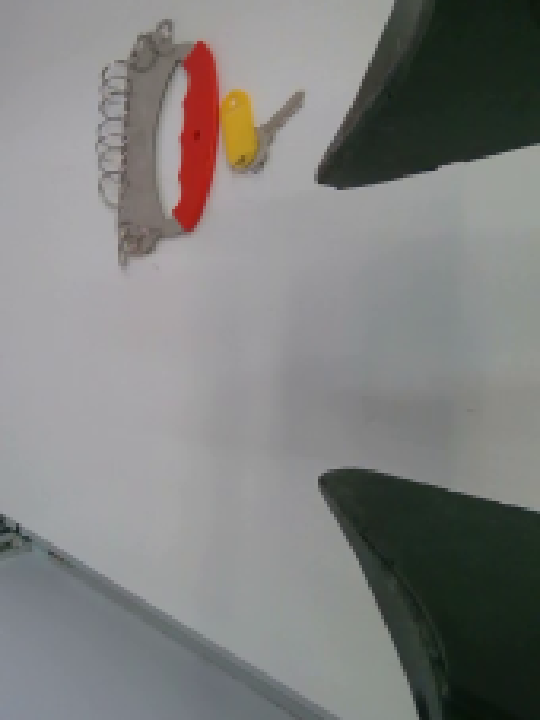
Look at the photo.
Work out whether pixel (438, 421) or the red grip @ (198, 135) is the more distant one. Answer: the red grip @ (198, 135)
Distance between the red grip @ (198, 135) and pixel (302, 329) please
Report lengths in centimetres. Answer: 14.5 centimetres
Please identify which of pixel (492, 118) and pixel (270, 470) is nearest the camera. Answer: pixel (492, 118)
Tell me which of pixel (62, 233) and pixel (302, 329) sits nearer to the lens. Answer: pixel (302, 329)
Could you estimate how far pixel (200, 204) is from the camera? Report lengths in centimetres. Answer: 29.7 centimetres
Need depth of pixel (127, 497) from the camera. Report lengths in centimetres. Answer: 36.3 centimetres
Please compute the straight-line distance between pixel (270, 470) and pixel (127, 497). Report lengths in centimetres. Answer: 13.5 centimetres
